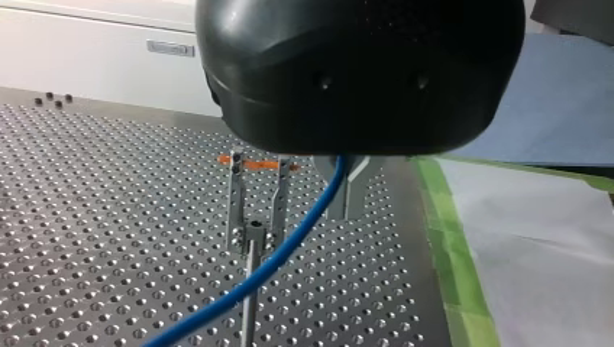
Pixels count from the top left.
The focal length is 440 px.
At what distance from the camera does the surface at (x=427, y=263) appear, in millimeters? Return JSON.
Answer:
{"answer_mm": 437}
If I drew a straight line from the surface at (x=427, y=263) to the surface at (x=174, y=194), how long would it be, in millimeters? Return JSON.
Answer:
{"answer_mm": 280}
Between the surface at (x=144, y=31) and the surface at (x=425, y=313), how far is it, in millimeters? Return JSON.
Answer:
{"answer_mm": 990}
